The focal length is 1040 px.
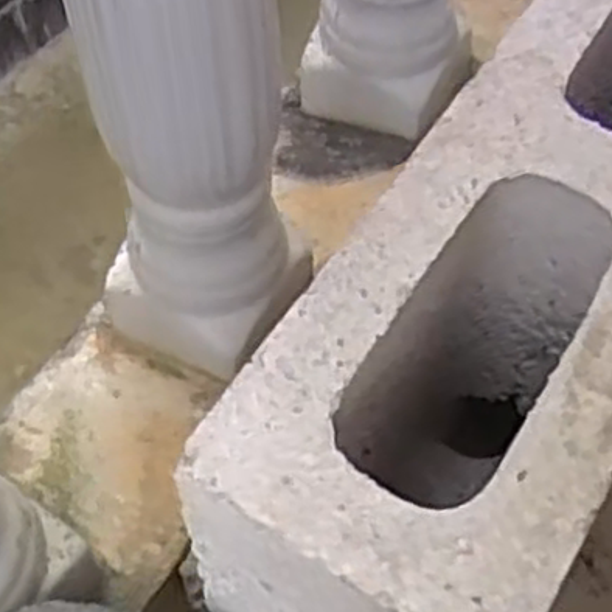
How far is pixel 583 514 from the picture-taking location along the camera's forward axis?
0.332 meters

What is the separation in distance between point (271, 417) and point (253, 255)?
0.222m

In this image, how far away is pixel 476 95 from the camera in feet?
1.419

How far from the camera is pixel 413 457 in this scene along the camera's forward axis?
21.85 inches

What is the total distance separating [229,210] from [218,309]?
0.077 meters

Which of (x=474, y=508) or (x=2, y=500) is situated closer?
(x=474, y=508)

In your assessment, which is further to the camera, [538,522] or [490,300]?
[490,300]

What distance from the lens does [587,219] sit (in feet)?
1.358

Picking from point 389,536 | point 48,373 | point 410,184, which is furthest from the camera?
point 48,373

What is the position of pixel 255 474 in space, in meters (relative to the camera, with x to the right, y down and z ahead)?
(-0.016, 0.053, 0.340)

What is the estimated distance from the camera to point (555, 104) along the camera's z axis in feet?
1.410

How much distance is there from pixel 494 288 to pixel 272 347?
0.153 m

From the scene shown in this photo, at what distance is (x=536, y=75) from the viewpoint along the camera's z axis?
441 mm

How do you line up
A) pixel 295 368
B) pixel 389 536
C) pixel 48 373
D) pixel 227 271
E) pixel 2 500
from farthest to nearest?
1. pixel 48 373
2. pixel 227 271
3. pixel 2 500
4. pixel 295 368
5. pixel 389 536

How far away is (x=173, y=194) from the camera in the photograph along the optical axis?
0.503 meters

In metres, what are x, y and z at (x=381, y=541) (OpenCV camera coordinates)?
(0.023, 0.070, 0.328)

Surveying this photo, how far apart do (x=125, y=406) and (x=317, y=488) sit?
30.0cm

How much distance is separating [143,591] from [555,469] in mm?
281

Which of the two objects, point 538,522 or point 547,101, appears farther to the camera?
point 547,101

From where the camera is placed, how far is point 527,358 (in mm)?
520

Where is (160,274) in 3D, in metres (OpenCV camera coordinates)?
(-0.079, -0.018, 0.568)

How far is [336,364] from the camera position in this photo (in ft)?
1.188

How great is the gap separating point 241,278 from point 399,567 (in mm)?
268
